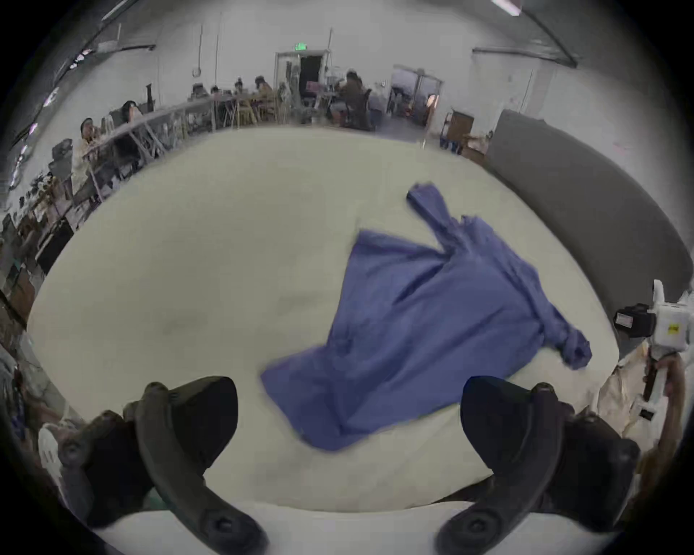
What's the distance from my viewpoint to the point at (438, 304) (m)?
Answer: 0.276 meters
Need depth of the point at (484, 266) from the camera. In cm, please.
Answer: 34.6 centimeters
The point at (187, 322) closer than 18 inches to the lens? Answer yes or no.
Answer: Yes
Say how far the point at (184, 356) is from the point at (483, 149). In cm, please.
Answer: 512.1 centimeters
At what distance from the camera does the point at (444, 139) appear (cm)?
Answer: 427.3 centimeters
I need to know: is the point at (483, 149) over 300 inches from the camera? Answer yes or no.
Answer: No
